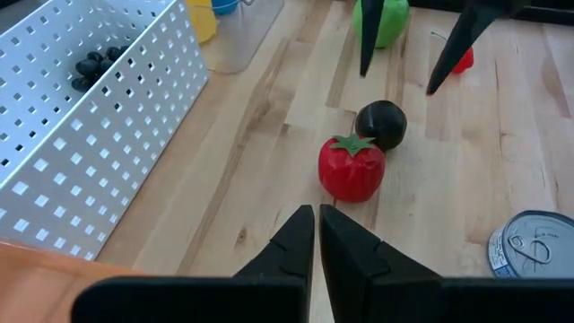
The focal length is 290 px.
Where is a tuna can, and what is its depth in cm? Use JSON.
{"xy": [531, 245], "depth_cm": 25.2}
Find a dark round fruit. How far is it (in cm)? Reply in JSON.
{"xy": [381, 119], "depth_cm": 31.2}
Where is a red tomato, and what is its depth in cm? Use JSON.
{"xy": [352, 158], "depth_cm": 26.7}
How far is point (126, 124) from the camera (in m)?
0.282
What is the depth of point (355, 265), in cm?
6.5
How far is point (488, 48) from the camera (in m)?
0.445
